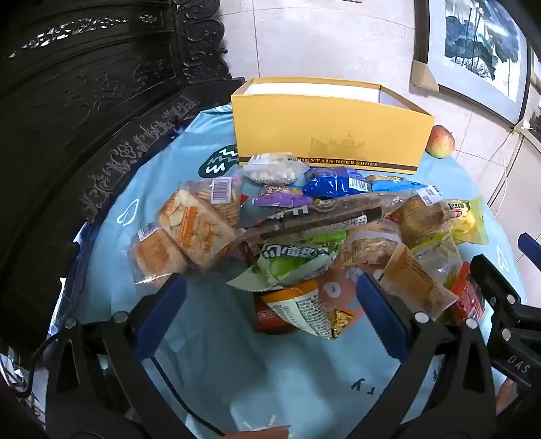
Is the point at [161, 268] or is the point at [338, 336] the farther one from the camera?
the point at [161, 268]
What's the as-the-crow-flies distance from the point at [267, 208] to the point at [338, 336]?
16.8cm
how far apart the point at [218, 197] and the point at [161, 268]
10.0cm
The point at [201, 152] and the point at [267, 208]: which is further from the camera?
the point at [201, 152]
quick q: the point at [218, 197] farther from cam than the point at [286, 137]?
no
